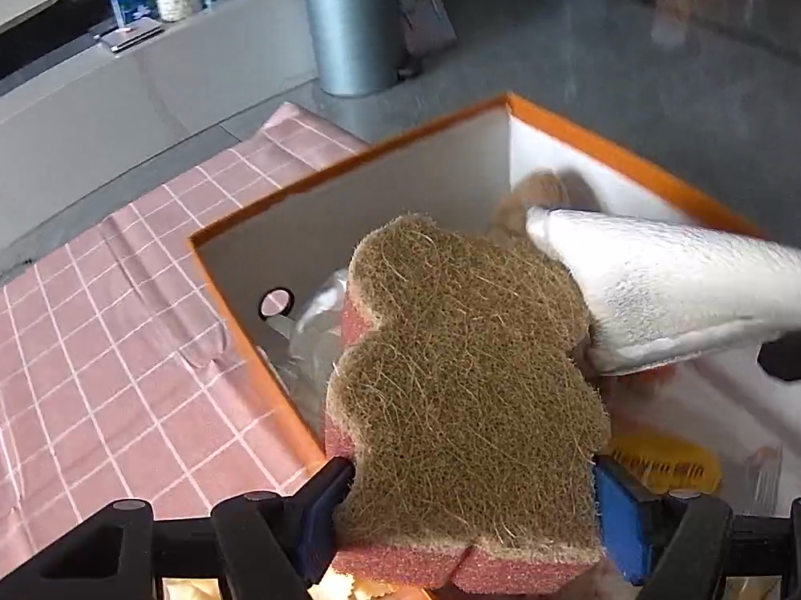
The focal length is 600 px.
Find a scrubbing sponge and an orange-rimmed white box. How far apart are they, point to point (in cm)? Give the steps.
Scrubbing sponge: pixel (467, 370), depth ≈ 14.2 cm
Orange-rimmed white box: pixel (395, 194), depth ≈ 31.3 cm
Gap in the image plane ≈ 9.1 cm
Depth gap = 31.3 - 14.2 = 17.1 cm
Straight-line distance = √(gap in the image plane² + depth gap²) = √(9.1² + 17.1²) = 19.4 cm
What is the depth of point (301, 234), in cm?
28.6
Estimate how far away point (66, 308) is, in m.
0.38
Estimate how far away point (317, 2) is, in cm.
127.1
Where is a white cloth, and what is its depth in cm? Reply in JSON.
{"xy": [700, 290], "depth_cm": 17.2}
